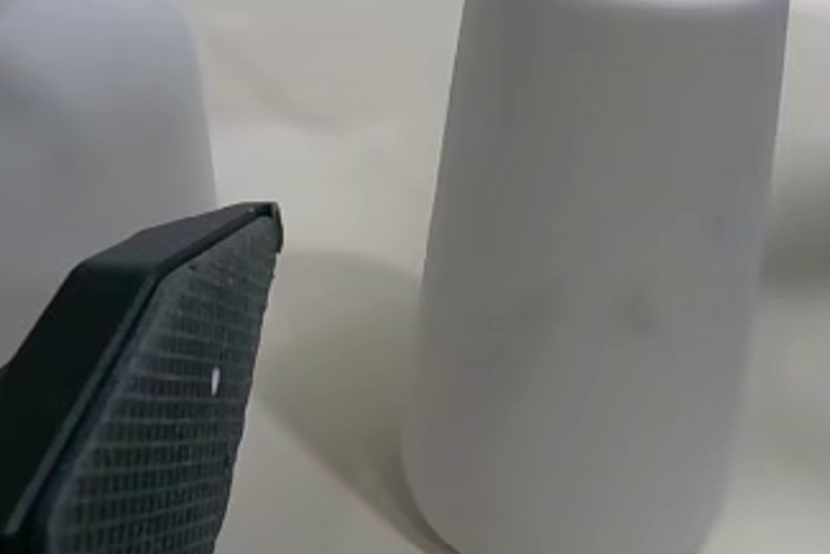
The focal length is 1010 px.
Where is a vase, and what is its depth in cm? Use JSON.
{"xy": [603, 187], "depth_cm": 17.7}
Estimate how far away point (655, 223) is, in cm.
18.0
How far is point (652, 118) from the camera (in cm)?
17.1
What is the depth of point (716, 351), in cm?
19.9
